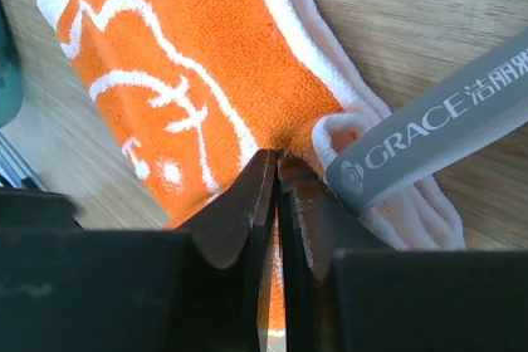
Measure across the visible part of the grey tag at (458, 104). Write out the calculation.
Real size ~ 1.6 cm
Opposite edges: (443, 80), (486, 146)
Apparent size = sqrt((486 - 443)**2 + (146 - 80)**2) = 79 px
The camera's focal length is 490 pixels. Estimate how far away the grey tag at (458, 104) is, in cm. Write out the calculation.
Depth = focal length * real size / apparent size = 490 * 1.6 / 79 = 9.9 cm
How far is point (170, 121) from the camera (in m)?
0.19
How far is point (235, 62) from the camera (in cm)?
14.9
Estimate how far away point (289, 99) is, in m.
0.14
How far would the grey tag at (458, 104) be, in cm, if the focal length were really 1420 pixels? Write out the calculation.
Depth = focal length * real size / apparent size = 1420 * 1.6 / 79 = 28.8 cm
